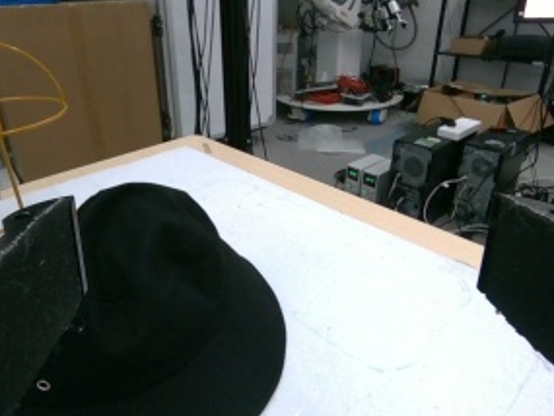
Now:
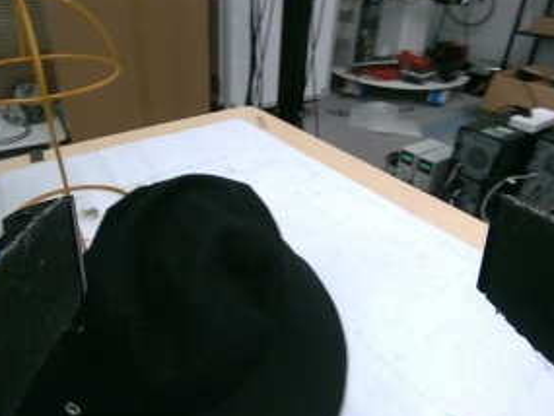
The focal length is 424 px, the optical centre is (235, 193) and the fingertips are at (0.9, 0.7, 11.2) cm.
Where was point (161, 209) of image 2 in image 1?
[108, 212]
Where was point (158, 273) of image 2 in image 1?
[109, 262]
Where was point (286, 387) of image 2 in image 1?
[231, 360]
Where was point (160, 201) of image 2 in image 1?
[106, 205]
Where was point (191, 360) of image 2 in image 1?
[142, 333]
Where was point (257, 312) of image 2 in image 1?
[198, 293]
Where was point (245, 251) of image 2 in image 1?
[182, 241]
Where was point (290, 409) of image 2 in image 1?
[236, 377]
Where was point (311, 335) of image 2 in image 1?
[252, 316]
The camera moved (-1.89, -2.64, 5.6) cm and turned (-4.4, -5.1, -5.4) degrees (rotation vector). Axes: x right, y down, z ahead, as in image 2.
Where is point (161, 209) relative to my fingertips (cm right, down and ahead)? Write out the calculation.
Match in image 1: (108, 212)
Lens distortion: small
With the camera's turn undone = (108, 212) rotated by (4.4, 5.1, 5.4) degrees = (148, 169)
Shift in y = 169 - 209 = -40 px
Pixels from centre = 169 - 193 = -24 px
Depth = (focal length * move down - pixels from centre * move ahead) / shift = (424 * (-2.64) - (-24) * 5.6) / (-40) = (-1119.36 - (-134.4)) / (-40) = -984.96 / (-40) = 24.6 cm
Right of the camera = (x - centre x) * depth / focal length = (161 - 235) * 24.6 / 424 = -4.3 cm
Down from the camera = (y - centre y) * depth / focal length = (209 - 193) * 24.6 / 424 = 0.9 cm
From the fingertips = (right, down, depth) - fingertips = (-4.3, 0.9, 24.6) - (0.9, 0.7, 11.2) = (-5.2, 0.2, 13.4) cm
Between the fingers? no
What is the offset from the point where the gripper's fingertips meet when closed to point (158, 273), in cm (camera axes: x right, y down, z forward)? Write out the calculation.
Match in image 1: (109, 262)
Lens distortion: small
With the camera's turn undone = (109, 262) rotated by (4.4, 5.1, 5.4) degrees = (146, 218)
Shift in y = 218 - 273 = -55 px
Pixels from centre = 218 - 193 = 25 px
Depth = (focal length * move down - pixels from centre * move ahead) / shift = (424 * (-2.64) - 25 * 5.6) / (-55) = (-1119.36 - 140) / (-55) = -1259.36 / (-55) = 22.9 cm
Right of the camera = (x - centre x) * depth / focal length = (158 - 235) * 22.9 / 424 = -4.2 cm
Down from the camera = (y - centre y) * depth / focal length = (273 - 193) * 22.9 / 424 = 4.3 cm
From the fingertips = (right, down, depth) - fingertips = (-4.2, 4.3, 22.9) - (0.9, 0.7, 11.2) = (-5.1, 3.6, 11.7) cm
Between the fingers? no
